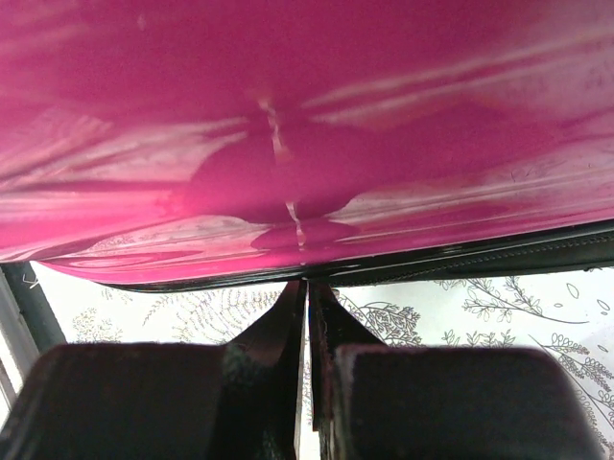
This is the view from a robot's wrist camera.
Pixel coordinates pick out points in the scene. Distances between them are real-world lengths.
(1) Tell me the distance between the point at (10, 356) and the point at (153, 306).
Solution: 0.125 m
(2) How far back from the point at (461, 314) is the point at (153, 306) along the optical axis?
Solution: 0.041 m
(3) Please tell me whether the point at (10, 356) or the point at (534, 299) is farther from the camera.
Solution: the point at (10, 356)
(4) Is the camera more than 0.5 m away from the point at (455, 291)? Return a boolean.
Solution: false
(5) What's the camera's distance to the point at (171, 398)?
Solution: 0.032 m
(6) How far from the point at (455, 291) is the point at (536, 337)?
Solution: 0.049 m
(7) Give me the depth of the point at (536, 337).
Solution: 0.206 m
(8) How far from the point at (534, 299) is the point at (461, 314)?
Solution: 0.040 m
